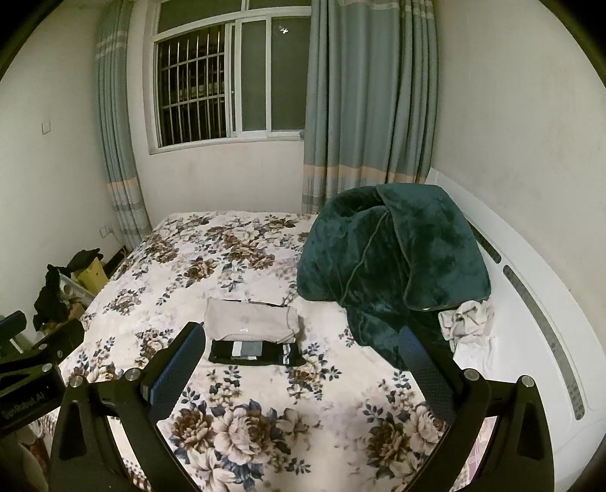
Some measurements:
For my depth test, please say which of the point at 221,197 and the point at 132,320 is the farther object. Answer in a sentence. Seen from the camera, of the point at 221,197 and the point at 132,320 the further one is the point at 221,197.
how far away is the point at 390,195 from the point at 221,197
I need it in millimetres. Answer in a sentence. The vector from the point at 221,197 to the point at 390,195 has a length of 1169 millimetres.
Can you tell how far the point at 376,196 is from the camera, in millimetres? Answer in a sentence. The estimated depth of the point at 376,196 from the camera is 993 millimetres.
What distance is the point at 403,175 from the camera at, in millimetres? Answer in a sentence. The camera sees the point at 403,175 at a depth of 1332 millimetres.
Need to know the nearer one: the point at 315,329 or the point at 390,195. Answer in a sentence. From the camera's viewpoint, the closer of the point at 315,329 and the point at 390,195 is the point at 315,329.
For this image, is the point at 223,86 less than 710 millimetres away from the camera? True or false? False.
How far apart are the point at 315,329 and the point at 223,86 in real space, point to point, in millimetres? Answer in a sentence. Between the point at 315,329 and the point at 223,86, the distance is 1614 millimetres.
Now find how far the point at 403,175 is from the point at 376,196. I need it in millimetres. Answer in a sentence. The 3D distance between the point at 376,196 and the point at 403,175 comes to 521 millimetres.
